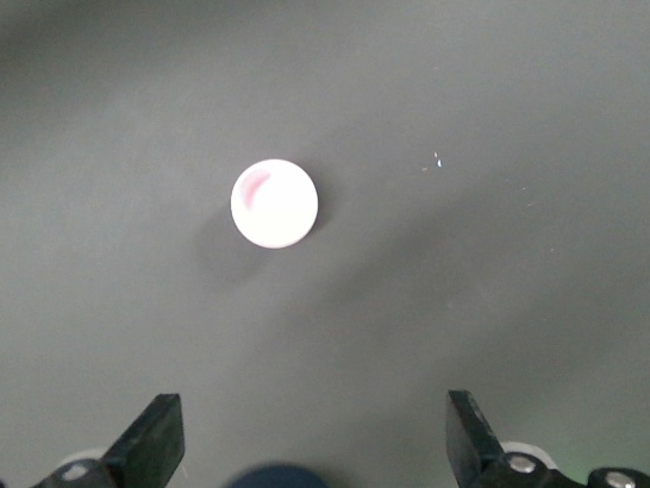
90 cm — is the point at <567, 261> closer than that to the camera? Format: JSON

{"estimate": true}

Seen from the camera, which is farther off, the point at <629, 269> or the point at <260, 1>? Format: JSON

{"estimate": "point at <629, 269>"}

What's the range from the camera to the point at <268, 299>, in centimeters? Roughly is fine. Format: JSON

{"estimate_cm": 51}

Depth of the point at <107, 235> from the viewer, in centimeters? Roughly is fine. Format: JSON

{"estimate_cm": 47}

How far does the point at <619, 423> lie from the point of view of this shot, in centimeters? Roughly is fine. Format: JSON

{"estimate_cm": 61}

